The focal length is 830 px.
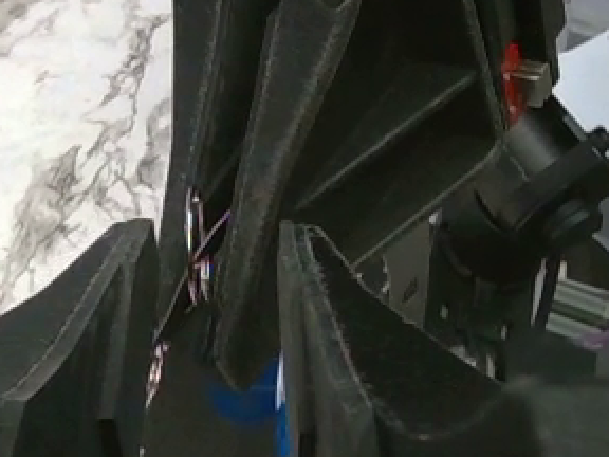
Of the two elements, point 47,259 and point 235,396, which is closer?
point 235,396

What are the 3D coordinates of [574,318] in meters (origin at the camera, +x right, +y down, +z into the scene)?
(0.176, 0.057, 0.562)

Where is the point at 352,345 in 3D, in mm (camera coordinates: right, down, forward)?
(5, 12, 91)

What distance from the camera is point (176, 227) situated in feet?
0.549

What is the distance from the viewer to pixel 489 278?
1.758 feet

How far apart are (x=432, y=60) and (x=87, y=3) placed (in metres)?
0.513

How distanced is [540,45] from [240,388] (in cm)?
9.6

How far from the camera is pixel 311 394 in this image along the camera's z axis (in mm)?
95

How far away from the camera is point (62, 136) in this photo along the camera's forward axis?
554 mm

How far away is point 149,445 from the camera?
18.2 cm

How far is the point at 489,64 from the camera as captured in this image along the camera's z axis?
17.3 centimetres

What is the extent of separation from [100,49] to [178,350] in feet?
1.556

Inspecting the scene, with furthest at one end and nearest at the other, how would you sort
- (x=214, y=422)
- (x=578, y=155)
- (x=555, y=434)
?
(x=578, y=155) → (x=214, y=422) → (x=555, y=434)

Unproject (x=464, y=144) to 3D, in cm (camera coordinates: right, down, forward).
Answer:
(3.5, -1.9, 18.4)

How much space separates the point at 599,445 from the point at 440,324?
19.90 inches

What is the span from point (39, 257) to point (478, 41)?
39.5 centimetres

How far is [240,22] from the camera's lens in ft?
0.525

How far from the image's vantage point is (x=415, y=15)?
0.166 m

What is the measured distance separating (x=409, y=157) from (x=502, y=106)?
23 mm

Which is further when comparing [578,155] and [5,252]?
[5,252]

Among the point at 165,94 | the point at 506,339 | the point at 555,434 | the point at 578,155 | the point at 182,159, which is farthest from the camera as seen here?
the point at 165,94

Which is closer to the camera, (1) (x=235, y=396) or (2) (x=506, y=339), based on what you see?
(1) (x=235, y=396)

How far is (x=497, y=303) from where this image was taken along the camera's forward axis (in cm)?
54.7
